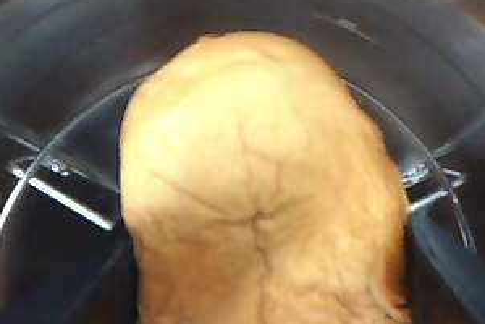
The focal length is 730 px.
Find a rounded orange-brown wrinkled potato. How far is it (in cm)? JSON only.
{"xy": [262, 193], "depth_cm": 11.1}
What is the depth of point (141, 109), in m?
0.116
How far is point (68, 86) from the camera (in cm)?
15.2
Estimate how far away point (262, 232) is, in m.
0.111
